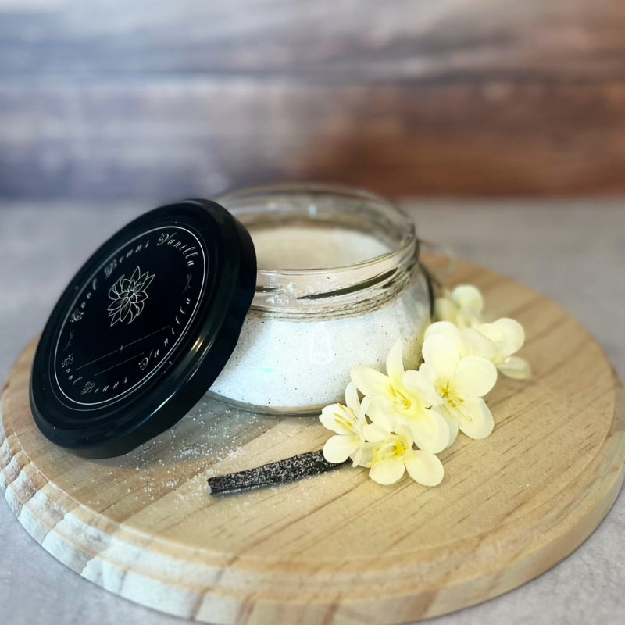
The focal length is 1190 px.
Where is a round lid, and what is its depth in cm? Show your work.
Position in the image: (143, 329)
Opposite edges: (58, 444), (230, 214)
Size in pixels = √((230 − 58)² + (444 − 214)²) = 287 px
Actual size ≈ 9.0 cm
Depth = focal length × actual size ÷ size in pixels = 1190 × 9.0 ÷ 287 = 37.3 cm
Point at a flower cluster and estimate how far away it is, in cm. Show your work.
Position in the image: (426, 394)
Opposite edges: (330, 462), (513, 319)
Size in pixels = √((513 − 330)² + (462 − 319)²) = 232 px
Actual size ≈ 7.3 cm
Depth = focal length × actual size ÷ size in pixels = 1190 × 7.3 ÷ 232 = 37.4 cm
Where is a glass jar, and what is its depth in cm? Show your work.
Position in the image: (323, 294)
Opposite edges: (274, 412), (363, 191)
Size in pixels = √((363 − 274)² + (412 − 191)²) = 238 px
Actual size ≈ 7.7 cm
Depth = focal length × actual size ÷ size in pixels = 1190 × 7.7 ÷ 238 = 38.5 cm
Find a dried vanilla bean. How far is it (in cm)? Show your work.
Position in the image: (273, 473)
Opposite edges: (209, 487), (350, 460)
Size in pixels = √((350 − 209)² + (487 − 460)²) = 144 px
Actual size ≈ 4.4 cm
Depth = focal length × actual size ÷ size in pixels = 1190 × 4.4 ÷ 144 = 36.4 cm
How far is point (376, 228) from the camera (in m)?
0.450
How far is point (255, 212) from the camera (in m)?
0.453
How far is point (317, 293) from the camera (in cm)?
37.7
